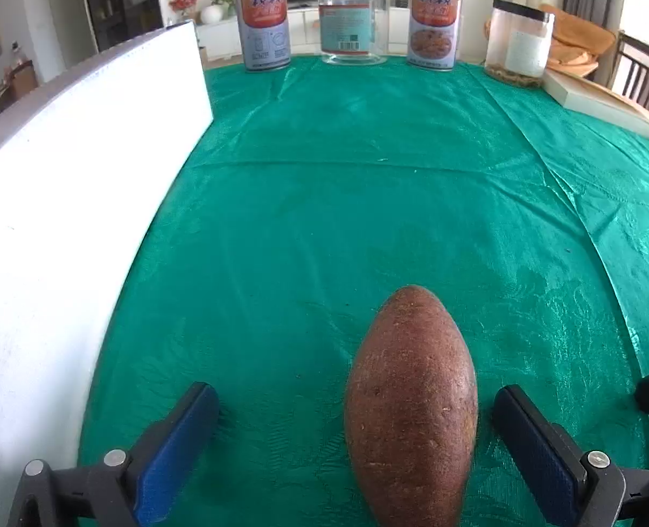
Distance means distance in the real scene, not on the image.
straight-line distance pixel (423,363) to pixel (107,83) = 184 mm
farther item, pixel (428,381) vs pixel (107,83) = pixel (107,83)
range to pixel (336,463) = 96 mm
